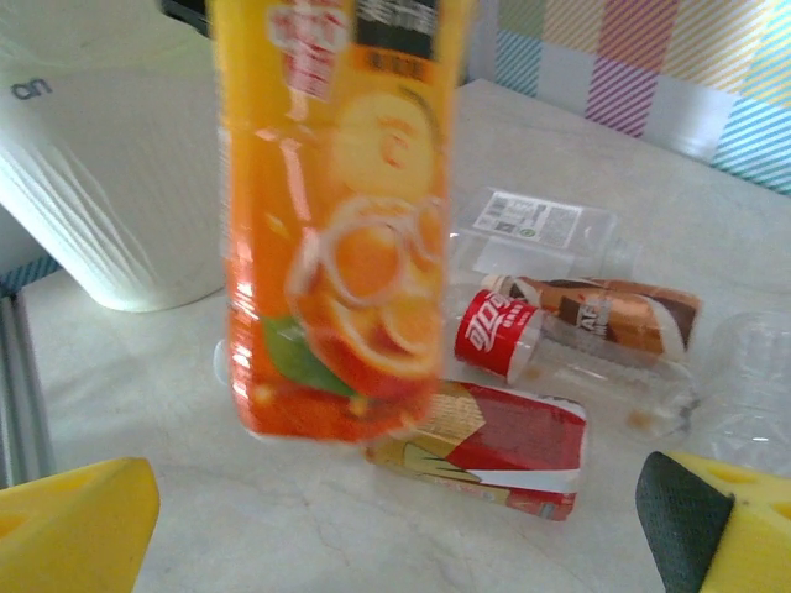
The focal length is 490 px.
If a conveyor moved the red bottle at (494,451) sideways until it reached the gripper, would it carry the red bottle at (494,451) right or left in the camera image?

left

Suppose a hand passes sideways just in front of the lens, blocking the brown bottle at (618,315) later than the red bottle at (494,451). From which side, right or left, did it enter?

left

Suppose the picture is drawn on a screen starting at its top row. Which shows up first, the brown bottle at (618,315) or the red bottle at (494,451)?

the brown bottle

